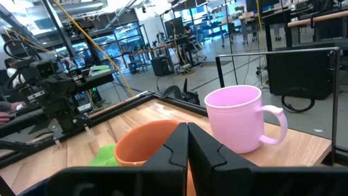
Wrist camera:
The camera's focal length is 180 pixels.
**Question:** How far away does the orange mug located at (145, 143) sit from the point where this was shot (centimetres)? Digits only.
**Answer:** 25.0

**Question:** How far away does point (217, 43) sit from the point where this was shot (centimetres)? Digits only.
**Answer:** 466.5

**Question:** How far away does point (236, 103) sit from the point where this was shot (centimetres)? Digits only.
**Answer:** 30.5

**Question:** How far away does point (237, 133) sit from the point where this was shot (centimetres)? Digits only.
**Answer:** 25.6

